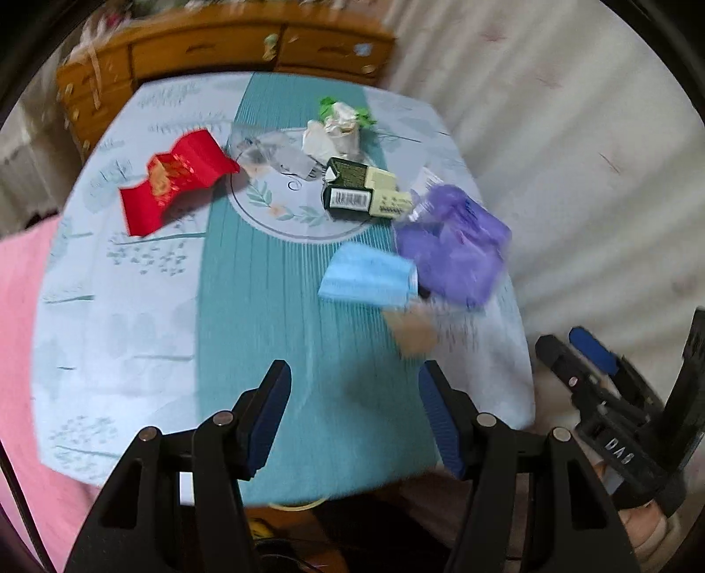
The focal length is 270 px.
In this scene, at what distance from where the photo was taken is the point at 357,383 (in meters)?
0.251

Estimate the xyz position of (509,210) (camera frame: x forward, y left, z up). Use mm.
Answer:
(385, -265, 148)

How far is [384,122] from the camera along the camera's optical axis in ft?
1.342

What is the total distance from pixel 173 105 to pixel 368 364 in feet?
1.661

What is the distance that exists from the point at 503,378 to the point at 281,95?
1.839 feet

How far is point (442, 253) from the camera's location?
296mm

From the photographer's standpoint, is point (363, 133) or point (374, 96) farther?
point (374, 96)

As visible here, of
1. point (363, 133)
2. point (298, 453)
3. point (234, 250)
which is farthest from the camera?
point (363, 133)

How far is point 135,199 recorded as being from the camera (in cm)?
22.9

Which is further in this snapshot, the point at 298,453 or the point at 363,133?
the point at 363,133

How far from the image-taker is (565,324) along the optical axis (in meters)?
0.307

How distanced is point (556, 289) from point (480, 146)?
0.304 meters

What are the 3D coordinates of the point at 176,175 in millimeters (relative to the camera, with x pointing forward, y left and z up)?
(228, 189, 133)

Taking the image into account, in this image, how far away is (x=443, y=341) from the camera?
0.968ft

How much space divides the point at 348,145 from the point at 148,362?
1.062 feet

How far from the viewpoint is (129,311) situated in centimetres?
20.2

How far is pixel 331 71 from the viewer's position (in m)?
0.648

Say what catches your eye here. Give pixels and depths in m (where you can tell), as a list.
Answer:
- purple plastic bag (454,247): 0.298 m
- table (132,318): 0.202 m
- pink bed (27,353)
- blue mask (370,278): 0.258 m
- dark box (353,194): 0.264 m
- red packet (176,181): 0.224 m
